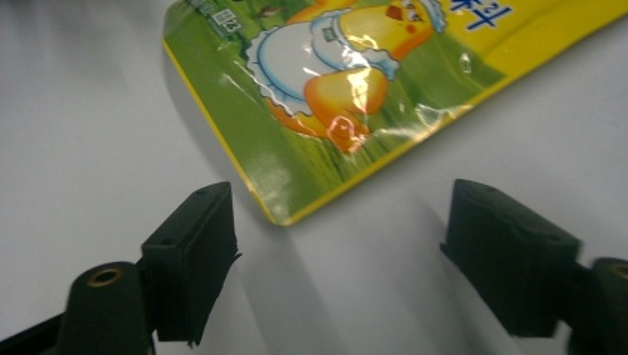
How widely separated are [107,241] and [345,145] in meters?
0.096

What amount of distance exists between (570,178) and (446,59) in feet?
0.190

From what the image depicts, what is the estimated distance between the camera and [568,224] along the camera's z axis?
0.101 m

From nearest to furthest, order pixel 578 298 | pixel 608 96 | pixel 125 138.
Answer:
pixel 578 298 → pixel 608 96 → pixel 125 138

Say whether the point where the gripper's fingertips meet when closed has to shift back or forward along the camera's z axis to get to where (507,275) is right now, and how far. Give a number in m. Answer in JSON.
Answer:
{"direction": "back", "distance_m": 0.045}

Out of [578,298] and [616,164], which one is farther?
[616,164]

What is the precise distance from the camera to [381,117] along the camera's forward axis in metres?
0.110

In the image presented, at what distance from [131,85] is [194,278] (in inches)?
5.06

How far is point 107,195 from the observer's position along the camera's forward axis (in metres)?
0.129

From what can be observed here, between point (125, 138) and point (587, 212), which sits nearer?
point (587, 212)

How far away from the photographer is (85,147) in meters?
0.143

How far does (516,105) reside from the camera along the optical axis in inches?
4.81

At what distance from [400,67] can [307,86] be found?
0.111ft

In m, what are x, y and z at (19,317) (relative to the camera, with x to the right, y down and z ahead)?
(-0.102, 0.048, 0.111)

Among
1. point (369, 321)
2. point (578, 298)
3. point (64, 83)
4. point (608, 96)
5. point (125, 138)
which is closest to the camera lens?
point (578, 298)

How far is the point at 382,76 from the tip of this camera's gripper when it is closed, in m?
0.047

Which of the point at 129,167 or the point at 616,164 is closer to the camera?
the point at 616,164

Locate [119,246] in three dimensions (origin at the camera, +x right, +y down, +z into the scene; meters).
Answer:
(-0.072, 0.025, 0.118)

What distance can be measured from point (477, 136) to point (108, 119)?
15.9 centimetres

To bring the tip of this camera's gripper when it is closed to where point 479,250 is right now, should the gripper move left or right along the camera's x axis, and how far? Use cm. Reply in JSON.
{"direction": "right", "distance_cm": 3.0}

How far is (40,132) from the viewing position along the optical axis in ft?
0.495

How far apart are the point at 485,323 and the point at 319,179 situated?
2.56 inches

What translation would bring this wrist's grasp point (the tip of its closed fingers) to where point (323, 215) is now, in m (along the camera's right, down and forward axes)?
(-0.005, 0.005, 0.001)

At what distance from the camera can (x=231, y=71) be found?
0.394 ft

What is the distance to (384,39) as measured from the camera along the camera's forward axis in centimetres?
11.8

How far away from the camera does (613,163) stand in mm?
107

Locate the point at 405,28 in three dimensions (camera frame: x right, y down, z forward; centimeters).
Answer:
(3.5, -5.6, 11.9)
